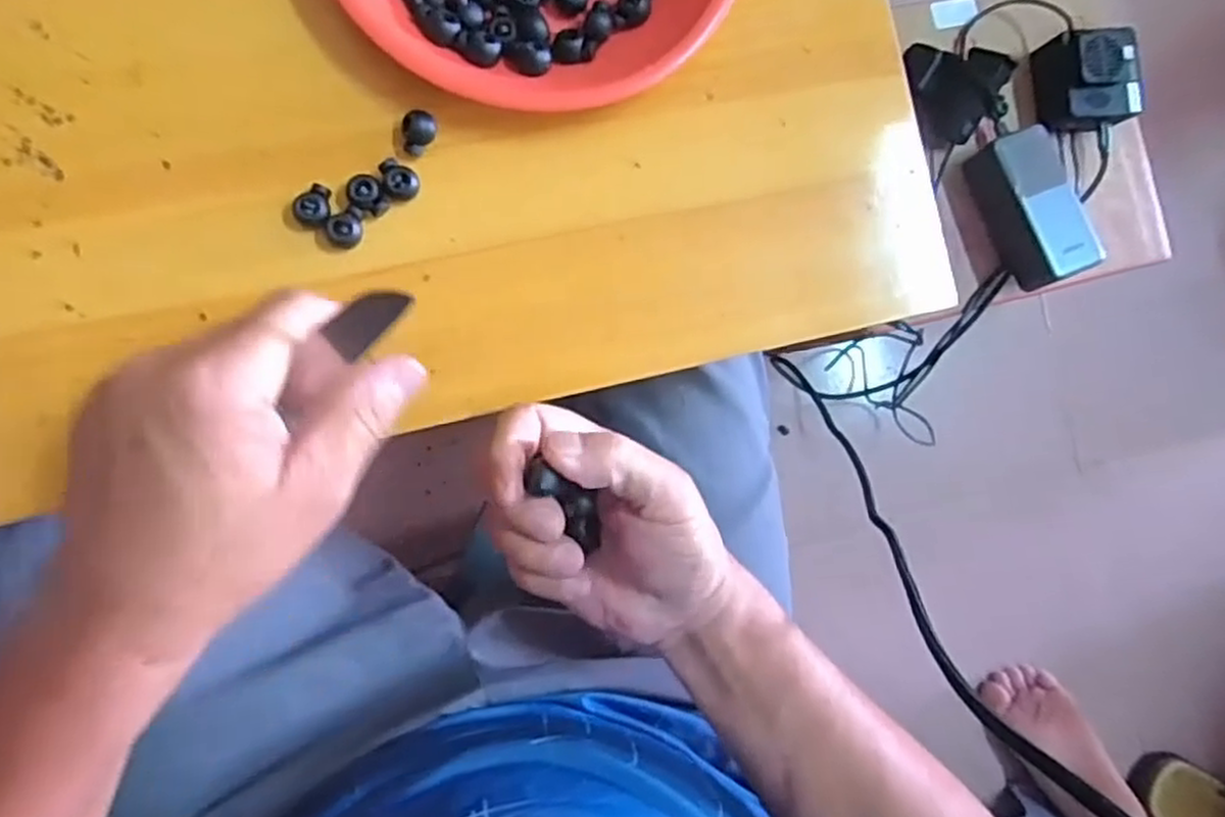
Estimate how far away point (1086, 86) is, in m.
0.664
